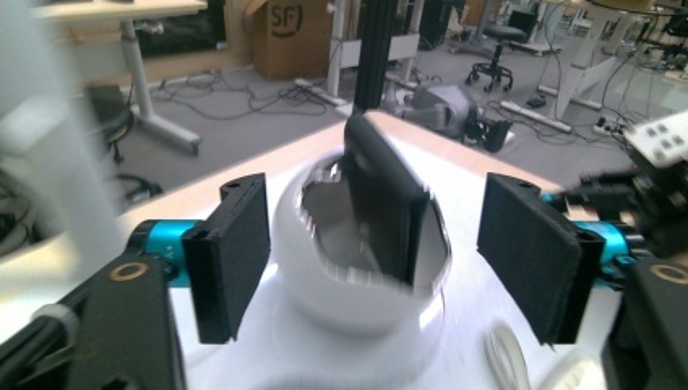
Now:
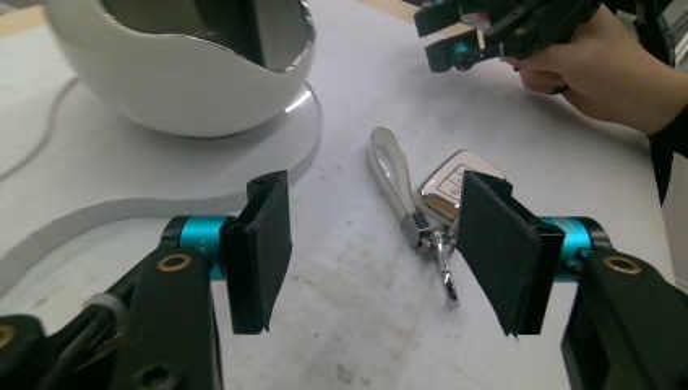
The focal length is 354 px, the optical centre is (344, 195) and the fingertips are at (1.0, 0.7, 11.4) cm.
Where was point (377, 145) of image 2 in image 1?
[495, 337]
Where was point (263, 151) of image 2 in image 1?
[398, 343]
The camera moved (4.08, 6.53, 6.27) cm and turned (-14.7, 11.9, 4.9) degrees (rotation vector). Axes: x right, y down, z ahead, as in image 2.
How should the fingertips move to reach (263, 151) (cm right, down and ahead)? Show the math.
Same point in image 1: (398, 343)
Lens distortion: small
Corrected for the turn = (398, 343) rotated by (14.7, -11.9, -4.9) degrees = (330, 242)
Parallax in y = 242 − 151 = 91 px
Pixels from centre = 242 − 195 = 47 px
Depth = (focal length × move down − pixels from centre × move ahead) / parallax = (354 × 6.53 − 47 × 6.27) / 91 = (2311.62 − 294.69) / 91 = 2016.93 / 91 = 22.2 cm
Right of the camera = (x − centre x) × depth / focal length = (263 − 344) × 22.2 / 354 = -5.1 cm
Down from the camera = (y − centre y) × depth / focal length = (151 − 195) × 22.2 / 354 = -2.8 cm
Offset = (right, down, depth) − fingertips = (-5.1, -2.8, 22.2) − (1.0, 0.7, 11.4) = (-6.1, -3.5, 10.8) cm
Between the fingers? no
